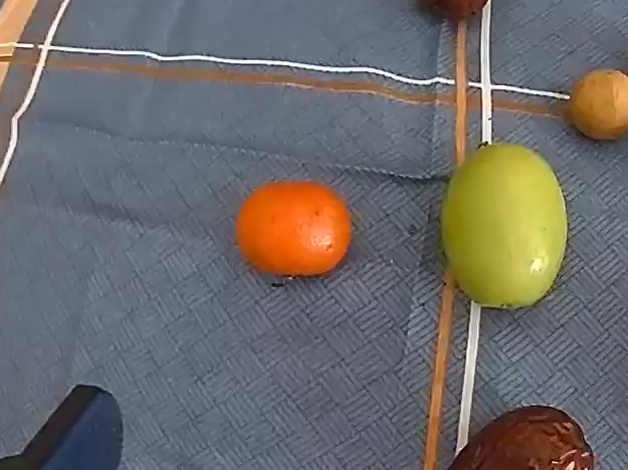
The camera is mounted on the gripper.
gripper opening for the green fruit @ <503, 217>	3.8 cm
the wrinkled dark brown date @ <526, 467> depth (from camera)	15.6 cm
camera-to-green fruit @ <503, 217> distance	17.6 cm
